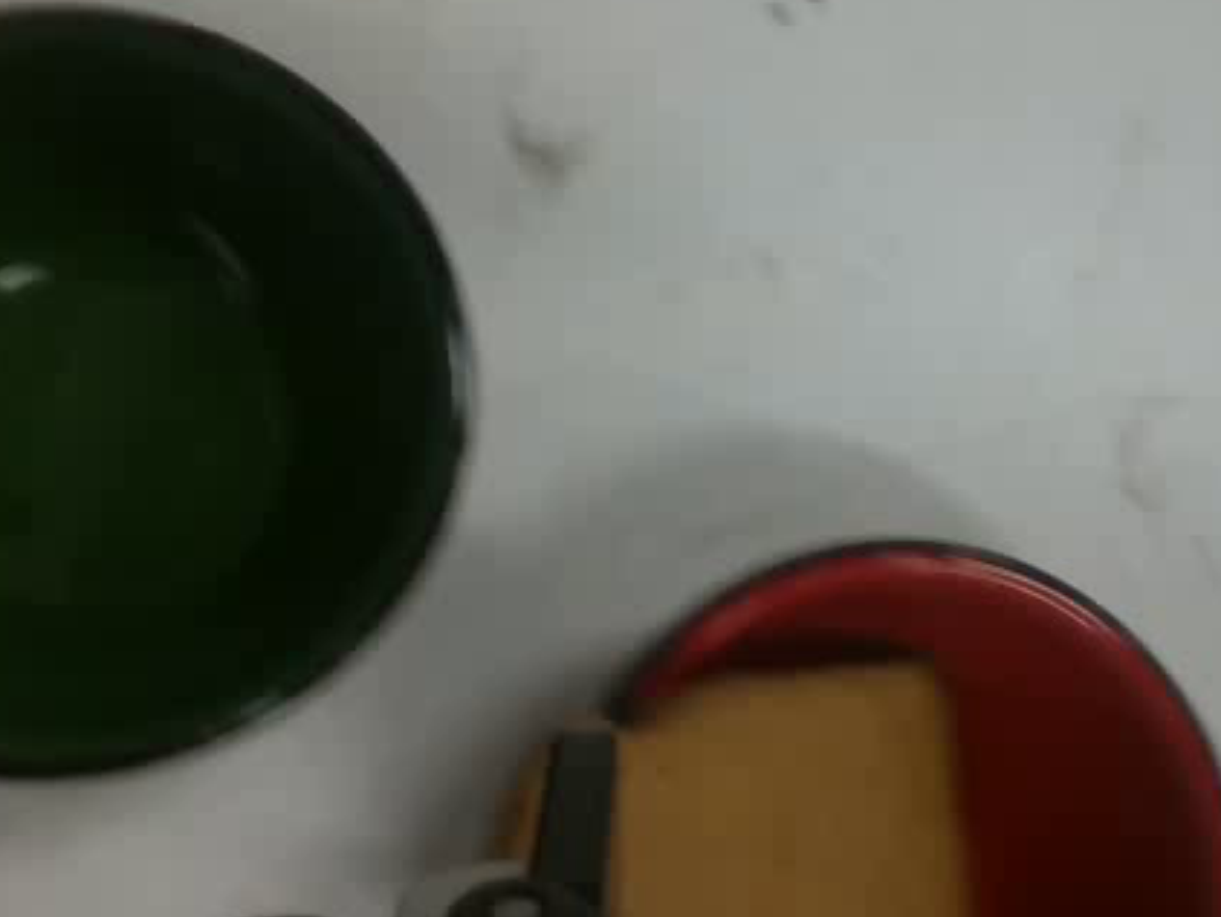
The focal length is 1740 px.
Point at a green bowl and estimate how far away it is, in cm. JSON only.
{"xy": [70, 380], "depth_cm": 37.0}
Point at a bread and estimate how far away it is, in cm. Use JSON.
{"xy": [791, 846], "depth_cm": 33.9}
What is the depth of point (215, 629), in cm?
35.7
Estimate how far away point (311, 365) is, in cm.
37.6
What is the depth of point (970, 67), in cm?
43.7
